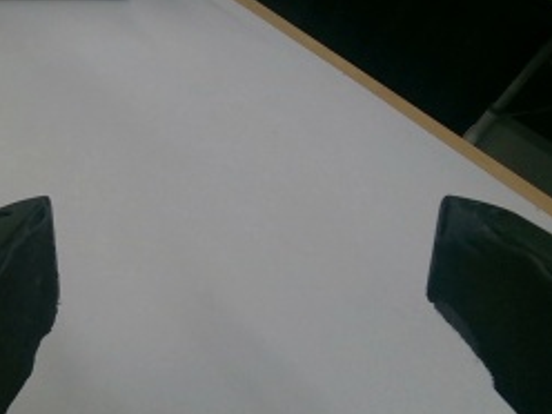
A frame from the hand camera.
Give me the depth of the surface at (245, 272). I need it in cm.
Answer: about 23.0 centimeters
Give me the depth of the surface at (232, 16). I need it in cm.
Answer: about 47.4 centimeters
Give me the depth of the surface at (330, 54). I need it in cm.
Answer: about 58.0 centimeters
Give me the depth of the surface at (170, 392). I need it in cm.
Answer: about 17.0 centimeters
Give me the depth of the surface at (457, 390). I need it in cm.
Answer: about 23.6 centimeters
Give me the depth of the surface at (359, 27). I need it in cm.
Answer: about 170.8 centimeters
